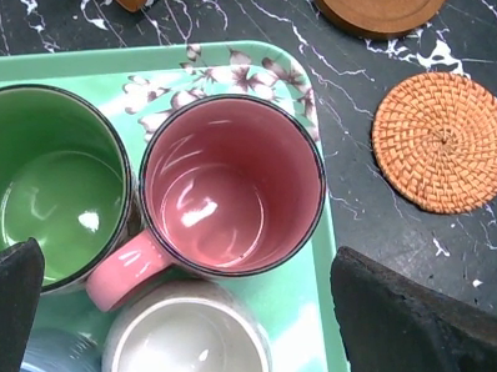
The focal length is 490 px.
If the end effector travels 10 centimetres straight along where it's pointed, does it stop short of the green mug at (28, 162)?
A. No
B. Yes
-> B
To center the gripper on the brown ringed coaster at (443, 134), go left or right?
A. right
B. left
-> A
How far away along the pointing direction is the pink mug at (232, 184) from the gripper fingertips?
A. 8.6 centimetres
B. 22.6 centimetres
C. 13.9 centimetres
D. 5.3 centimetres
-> C
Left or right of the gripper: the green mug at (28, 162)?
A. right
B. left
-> B
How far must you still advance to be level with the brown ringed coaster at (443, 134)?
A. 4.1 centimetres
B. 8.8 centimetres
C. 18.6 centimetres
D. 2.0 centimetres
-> C
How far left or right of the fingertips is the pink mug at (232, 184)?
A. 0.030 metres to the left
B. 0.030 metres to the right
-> B
